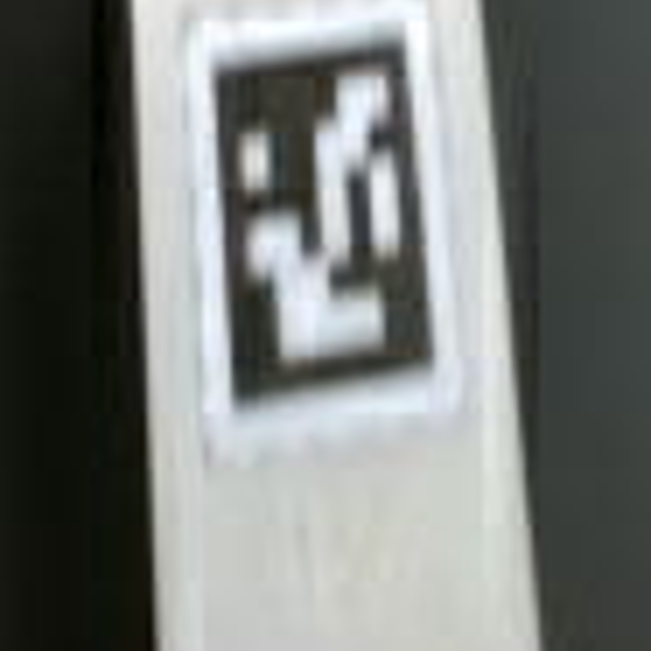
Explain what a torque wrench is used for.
A torque wrench is used to tighten a fastener to a specific torque.
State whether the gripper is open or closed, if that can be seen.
Can't tell; no gripper is clearly visible.
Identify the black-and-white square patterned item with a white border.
It is a fiducial marker, a printed tag that cameras can recognize.
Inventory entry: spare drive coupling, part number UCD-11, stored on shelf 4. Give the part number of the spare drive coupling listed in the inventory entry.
The spare drive coupling's part number is UCD-11.
Between the spot at pixel (633, 633) and the leg near (325, 255), which is further from where the shot was taken?
the spot at pixel (633, 633)
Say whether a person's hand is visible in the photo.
No, none is visible.
